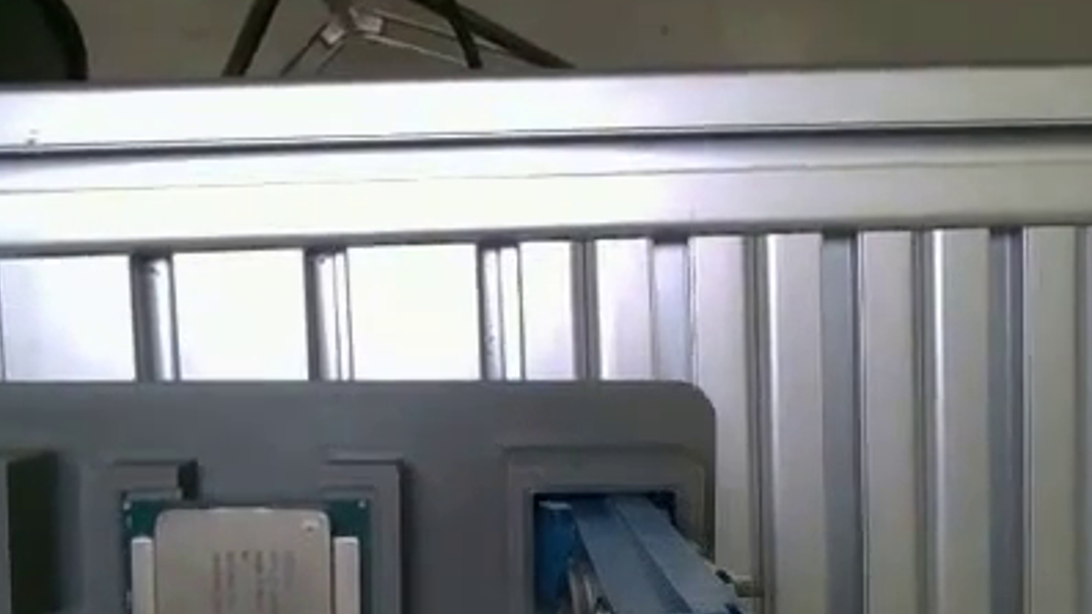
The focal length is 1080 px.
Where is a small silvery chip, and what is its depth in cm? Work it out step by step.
Position in the image: (246, 576)
Edge pixels: (158, 604), (331, 604)
Apparent size = 331 - 158 = 173 px
Actual size ≈ 3.7 cm
Distance from the camera = focal length * actual size / apparent size = 1080 * 3.7 / 173 = 23.1 cm
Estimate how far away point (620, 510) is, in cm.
20.5
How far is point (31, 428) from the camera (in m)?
0.237
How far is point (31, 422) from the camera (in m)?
0.237
